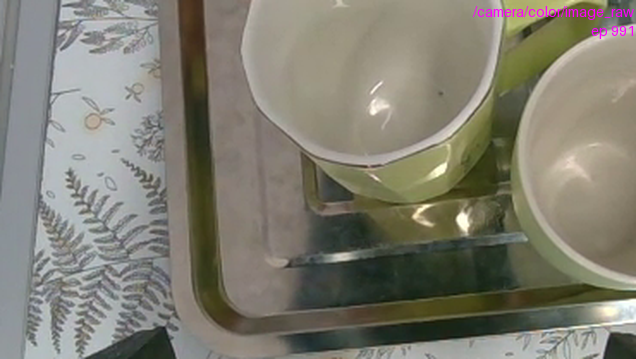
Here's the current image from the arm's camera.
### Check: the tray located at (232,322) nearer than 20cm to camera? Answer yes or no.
no

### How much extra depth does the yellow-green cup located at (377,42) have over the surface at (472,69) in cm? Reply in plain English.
Compared with the surface at (472,69), the yellow-green cup located at (377,42) is farther from the lens by 8.1cm.

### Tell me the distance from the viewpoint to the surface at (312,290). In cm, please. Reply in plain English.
From the lens, the surface at (312,290) is about 33.6cm away.

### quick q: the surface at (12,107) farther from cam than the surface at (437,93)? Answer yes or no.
yes

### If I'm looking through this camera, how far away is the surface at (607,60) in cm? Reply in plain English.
The distance from the camera to the surface at (607,60) is 24.0cm.

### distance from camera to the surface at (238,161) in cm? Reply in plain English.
The range from the camera to the surface at (238,161) is 35.7cm.

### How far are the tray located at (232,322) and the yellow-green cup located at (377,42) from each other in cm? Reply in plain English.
The vector from the tray located at (232,322) to the yellow-green cup located at (377,42) has a length of 13.9cm.

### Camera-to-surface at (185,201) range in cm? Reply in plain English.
The distance from the camera to the surface at (185,201) is 35.0cm.

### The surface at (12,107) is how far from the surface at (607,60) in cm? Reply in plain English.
From the surface at (607,60) to the surface at (12,107) it is 30.6cm.

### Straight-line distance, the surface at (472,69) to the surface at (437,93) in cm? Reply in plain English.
The segment joining the surface at (472,69) and the surface at (437,93) has a length of 9.2cm.

